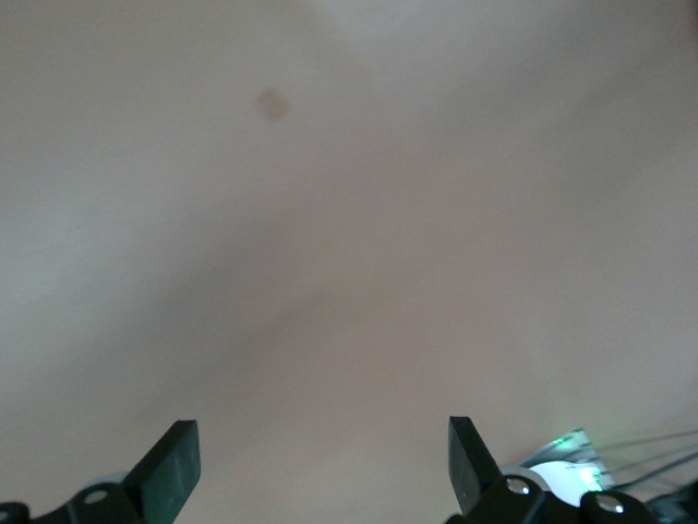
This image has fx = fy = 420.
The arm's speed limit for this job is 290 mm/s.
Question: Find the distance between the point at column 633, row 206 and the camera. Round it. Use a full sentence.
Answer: The range from the camera to the point at column 633, row 206 is 54 centimetres.

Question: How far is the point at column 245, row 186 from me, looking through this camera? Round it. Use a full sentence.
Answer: The distance from the camera to the point at column 245, row 186 comes out to 46 centimetres.

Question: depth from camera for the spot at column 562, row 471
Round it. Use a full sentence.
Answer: The spot at column 562, row 471 appears at a camera distance of 67 centimetres.

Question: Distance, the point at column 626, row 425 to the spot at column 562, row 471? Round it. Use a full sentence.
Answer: The point at column 626, row 425 and the spot at column 562, row 471 sit about 13 centimetres from each other.

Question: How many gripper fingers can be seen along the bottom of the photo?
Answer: Two

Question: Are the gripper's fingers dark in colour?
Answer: Yes, they are.

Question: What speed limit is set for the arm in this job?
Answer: 290 mm/s

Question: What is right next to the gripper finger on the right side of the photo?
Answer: A pale, glossy object with a green glow is next to the right gripper finger.

